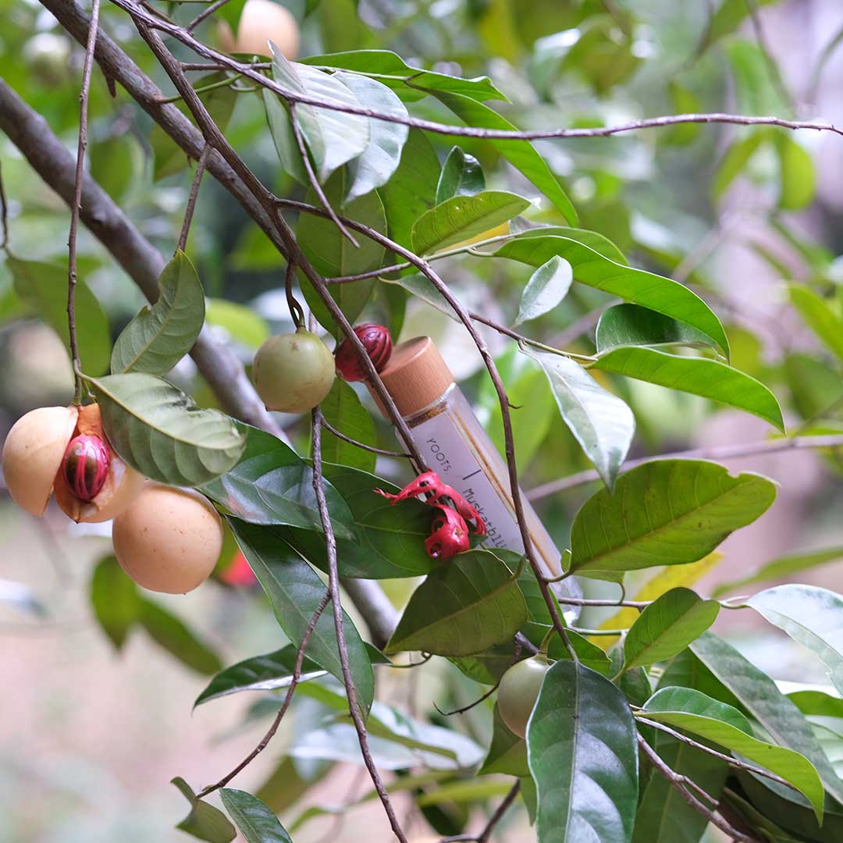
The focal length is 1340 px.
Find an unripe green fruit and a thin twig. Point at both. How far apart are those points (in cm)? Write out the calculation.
Unripe green fruit: pixel (521, 692), depth ≈ 62.5 cm
Thin twig: pixel (284, 704), depth ≈ 57.2 cm
Difference across the image ≈ 10.6 cm
Depth difference = 62.5 - 57.2 = 5.3 cm
Total distance = √(difference across the image² + depth difference²) = √(10.6² + 5.3²) = 11.9 cm
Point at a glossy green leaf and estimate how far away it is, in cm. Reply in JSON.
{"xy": [620, 282], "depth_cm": 63.4}
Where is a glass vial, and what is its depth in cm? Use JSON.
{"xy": [464, 450], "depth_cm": 67.1}
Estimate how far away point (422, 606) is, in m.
0.653
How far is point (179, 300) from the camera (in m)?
0.604
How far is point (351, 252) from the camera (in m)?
0.674
